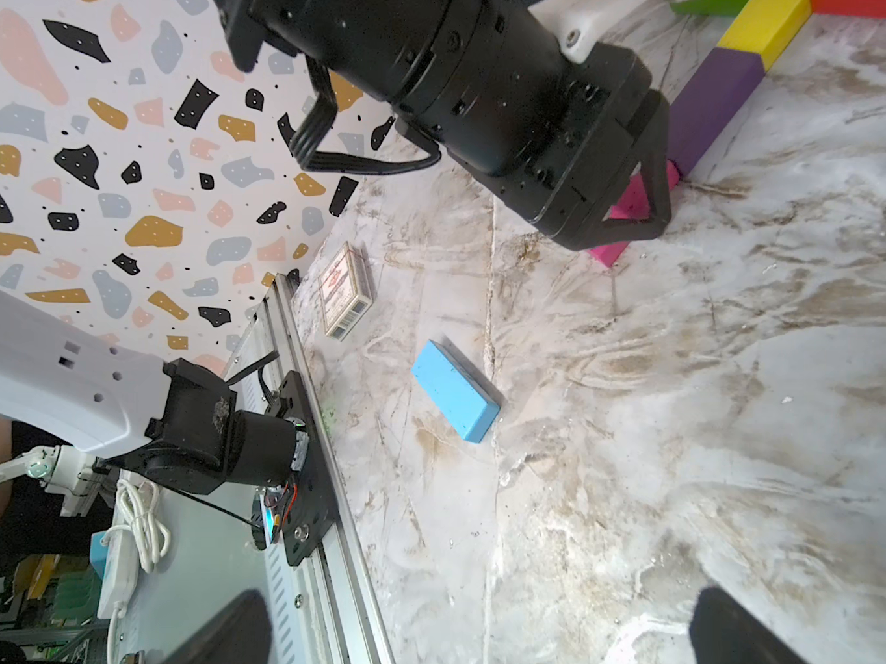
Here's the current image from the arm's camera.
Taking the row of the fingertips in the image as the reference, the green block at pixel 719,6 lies above it.
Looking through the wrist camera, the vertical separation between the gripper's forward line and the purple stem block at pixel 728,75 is 4.4 inches up.
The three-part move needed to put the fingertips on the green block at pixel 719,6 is 5.4 inches right, 5.8 inches up and 10.1 inches forward.
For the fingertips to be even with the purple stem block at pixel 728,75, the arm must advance 8.2 inches.
